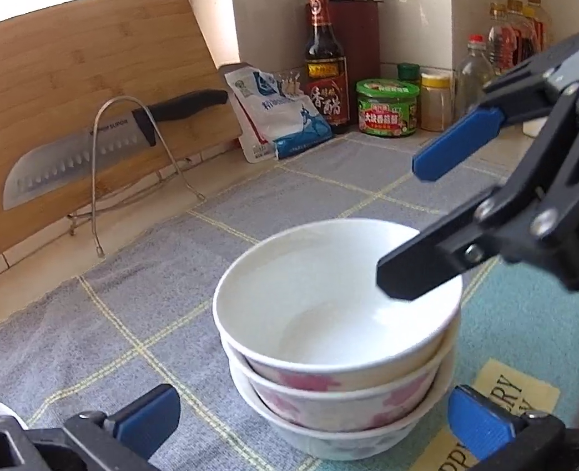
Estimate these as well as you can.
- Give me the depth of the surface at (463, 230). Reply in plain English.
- Close to 0.12 meters.
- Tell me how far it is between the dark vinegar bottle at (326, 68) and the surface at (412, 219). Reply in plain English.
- I get 0.34 meters.
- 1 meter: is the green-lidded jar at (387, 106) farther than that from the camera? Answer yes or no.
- no
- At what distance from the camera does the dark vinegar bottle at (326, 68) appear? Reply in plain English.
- The depth is 0.63 meters.
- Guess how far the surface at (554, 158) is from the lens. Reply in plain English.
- About 0.10 meters.
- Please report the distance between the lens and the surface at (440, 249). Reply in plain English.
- 0.12 meters or so.
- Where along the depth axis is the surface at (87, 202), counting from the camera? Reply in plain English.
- The depth is 0.41 meters.
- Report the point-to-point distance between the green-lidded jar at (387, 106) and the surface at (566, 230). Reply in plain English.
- Somewhere around 0.60 meters.
